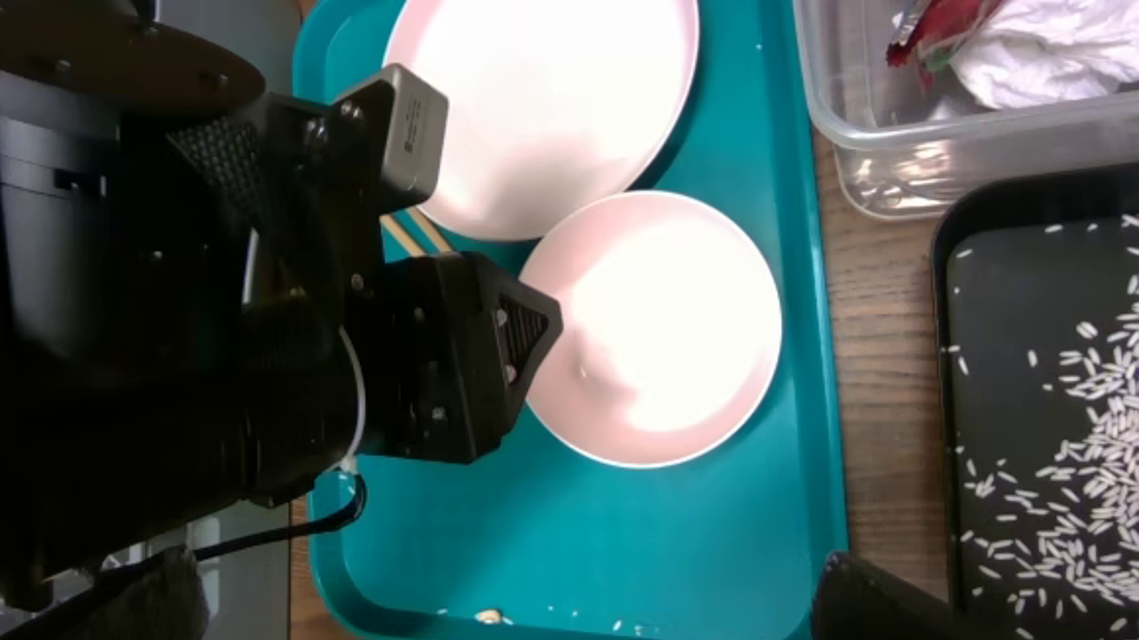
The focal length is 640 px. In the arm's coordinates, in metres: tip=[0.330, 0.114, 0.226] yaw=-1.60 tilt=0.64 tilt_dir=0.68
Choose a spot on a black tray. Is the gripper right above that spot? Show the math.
Black tray: pixel (1041, 281)
Spot straight below the gripper: (713, 449)
Error right in the picture ≈ 0.122 m
Error up in the picture ≈ 0.069 m
Picture right, in the arm's axes = (cos(yaw), sin(yaw)) = (cos(-1.60), sin(-1.60)) = (-0.029, -1.000)
Picture up, in the arm's axes = (-sin(yaw), cos(yaw)) = (1.000, -0.029)
Move = error right × picture right + error up × picture up = 0.122 × (-0.029, -1.000) + 0.069 × (1.000, -0.029) = (0.065, -0.124) m
Target = tip + move = (0.330, 0.114) + (0.065, -0.124) = (0.395, -0.010) m
Distance to move = √(0.065² + (-0.124)²) = 0.140 m
Lined up (within 0.02 m)? 0.140 ≥ 0.02, so no
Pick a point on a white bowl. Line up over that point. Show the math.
White bowl: pixel (652, 381)
Spot straight below the gripper: (713, 449)
Error right in the picture ≈ -0.032 m
Error up in the picture ≈ 0.029 m
Picture right, in the arm's axes = (cos(yaw), sin(yaw)) = (cos(-1.60), sin(-1.60)) = (-0.029, -1.000)
Picture up, in the arm's axes = (-sin(yaw), cos(yaw)) = (1.000, -0.029)
Move = error right × picture right + error up × picture up = -0.032 × (-0.029, -1.000) + 0.029 × (1.000, -0.029) = (0.030, 0.031) m
Target = tip + move = (0.330, 0.114) + (0.030, 0.031) = (0.360, 0.145) m
Distance to move = √(0.030² + 0.031²) = 0.043 m
Lined up before moving (within 0.02 m)? 0.043 ≥ 0.02, so no
